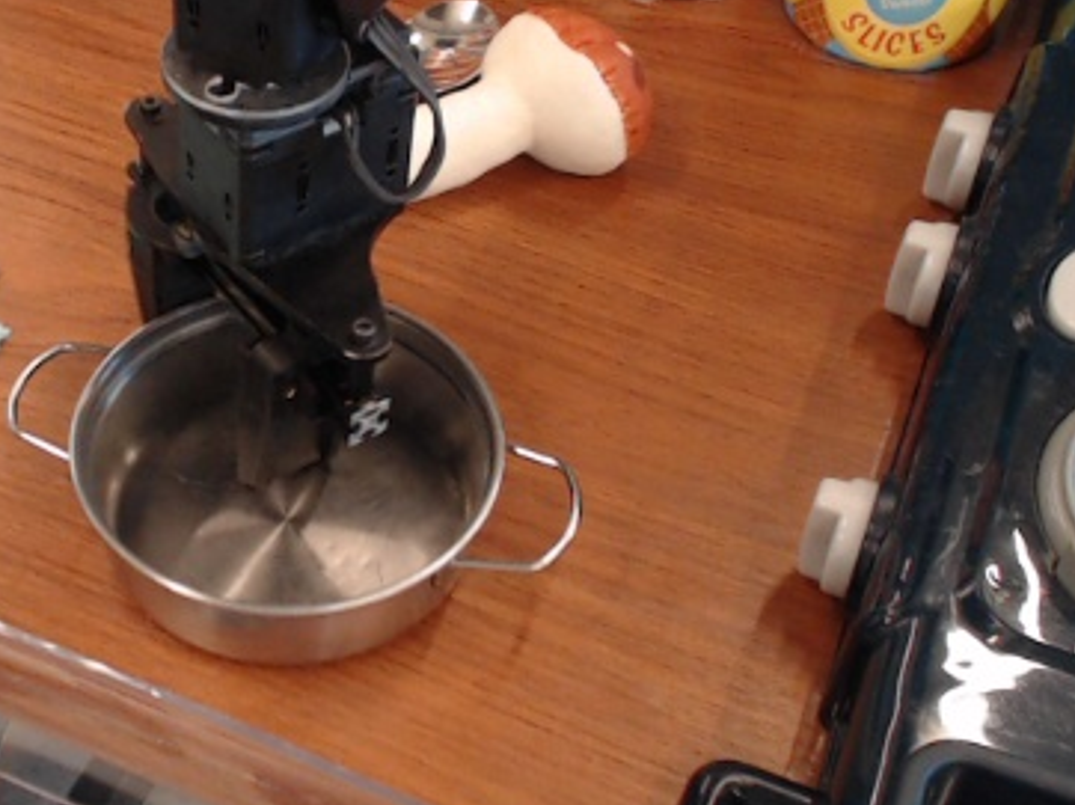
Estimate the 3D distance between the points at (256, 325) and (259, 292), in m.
0.008
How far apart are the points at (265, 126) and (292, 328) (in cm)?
5.9
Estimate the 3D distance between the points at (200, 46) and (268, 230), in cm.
4.7
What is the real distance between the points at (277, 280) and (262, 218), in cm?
1.4
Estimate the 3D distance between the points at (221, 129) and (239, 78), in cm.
1.5
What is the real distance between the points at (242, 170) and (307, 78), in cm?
2.5
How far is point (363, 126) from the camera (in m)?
0.398
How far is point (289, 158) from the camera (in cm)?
39.1
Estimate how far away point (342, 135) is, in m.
0.396
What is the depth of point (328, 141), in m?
0.395
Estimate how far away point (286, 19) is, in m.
0.362
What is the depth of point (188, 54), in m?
0.380
